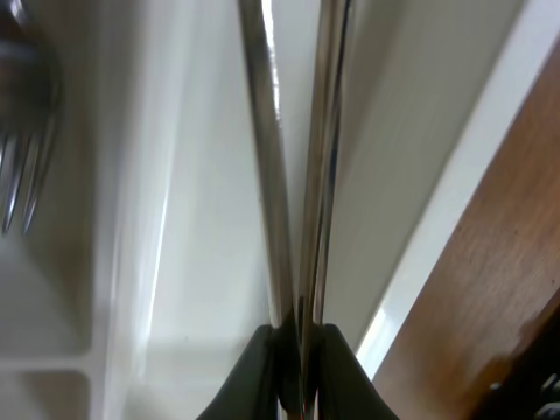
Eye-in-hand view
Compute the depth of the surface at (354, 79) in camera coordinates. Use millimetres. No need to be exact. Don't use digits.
one hundred forty-three millimetres

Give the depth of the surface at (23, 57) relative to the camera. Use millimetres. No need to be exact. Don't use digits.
one hundred twenty-one millimetres

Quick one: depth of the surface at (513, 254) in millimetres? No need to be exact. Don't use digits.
two hundred twenty-four millimetres

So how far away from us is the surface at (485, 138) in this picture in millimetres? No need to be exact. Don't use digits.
one hundred thirteen millimetres

